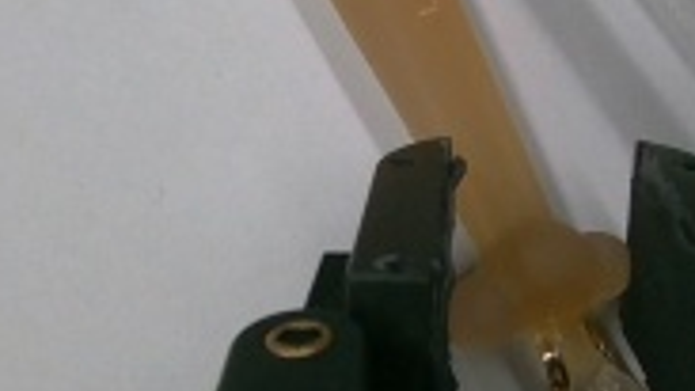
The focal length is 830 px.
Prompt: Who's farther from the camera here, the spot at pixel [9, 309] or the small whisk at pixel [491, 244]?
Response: The spot at pixel [9, 309] is more distant.

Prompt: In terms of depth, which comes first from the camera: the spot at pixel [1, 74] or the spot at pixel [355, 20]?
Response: That's the spot at pixel [355, 20].

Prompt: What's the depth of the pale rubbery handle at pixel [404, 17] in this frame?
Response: The pale rubbery handle at pixel [404, 17] sits about 9.8 cm away.

